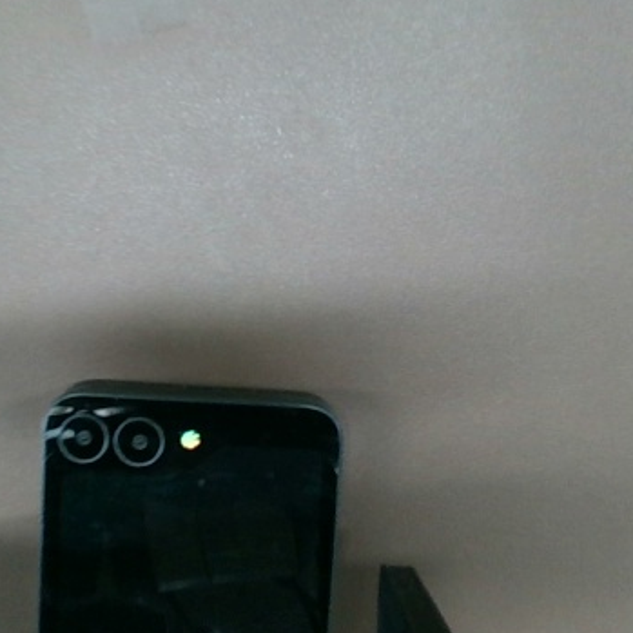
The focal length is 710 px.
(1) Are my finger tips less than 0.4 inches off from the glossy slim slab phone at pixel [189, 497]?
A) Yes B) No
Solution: B
